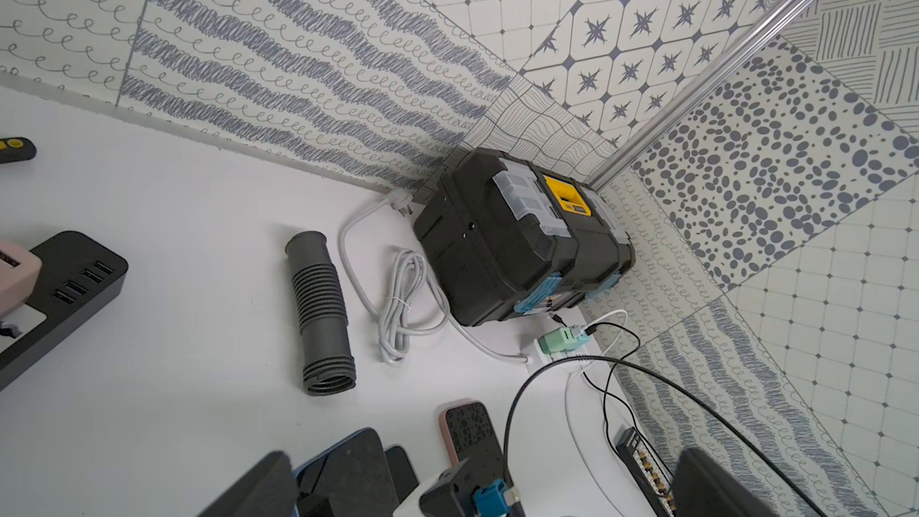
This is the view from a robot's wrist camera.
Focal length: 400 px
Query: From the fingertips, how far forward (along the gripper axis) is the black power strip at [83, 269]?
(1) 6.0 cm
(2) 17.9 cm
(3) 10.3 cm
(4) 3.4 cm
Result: (2) 17.9 cm
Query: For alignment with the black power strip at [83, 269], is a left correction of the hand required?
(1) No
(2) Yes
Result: (2) Yes
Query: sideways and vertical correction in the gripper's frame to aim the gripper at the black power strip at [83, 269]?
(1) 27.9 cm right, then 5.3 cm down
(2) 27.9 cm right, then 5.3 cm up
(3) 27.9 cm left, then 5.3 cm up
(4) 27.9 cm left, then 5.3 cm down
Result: (4) 27.9 cm left, then 5.3 cm down
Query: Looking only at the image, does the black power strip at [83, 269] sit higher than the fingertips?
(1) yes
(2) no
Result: (1) yes
